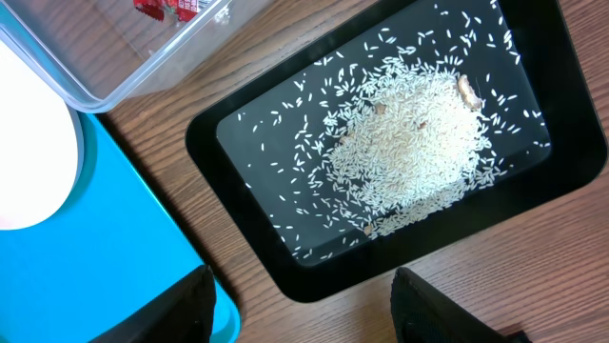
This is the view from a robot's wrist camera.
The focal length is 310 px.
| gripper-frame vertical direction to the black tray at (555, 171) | down |
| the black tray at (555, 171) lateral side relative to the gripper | right |
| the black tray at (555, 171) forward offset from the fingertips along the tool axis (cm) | 16.2 |
